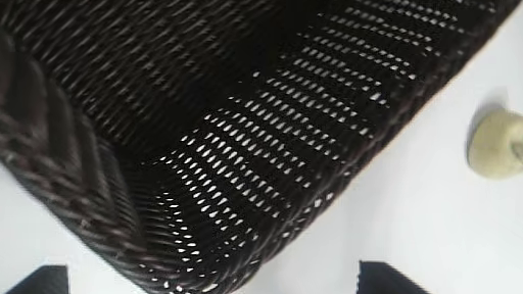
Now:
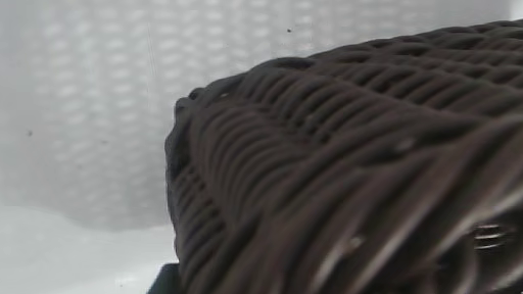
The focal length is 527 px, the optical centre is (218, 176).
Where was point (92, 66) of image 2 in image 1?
out of view
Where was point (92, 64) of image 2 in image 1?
out of view
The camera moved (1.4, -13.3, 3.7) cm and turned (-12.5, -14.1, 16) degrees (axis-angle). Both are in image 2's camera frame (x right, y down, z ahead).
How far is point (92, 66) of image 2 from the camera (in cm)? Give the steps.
In image 1: out of view, so can't triangulate
Depth by eye ≈ 20.6 cm
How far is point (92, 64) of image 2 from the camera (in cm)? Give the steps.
In image 1: out of view, so can't triangulate
Depth by eye ≈ 20.6 cm
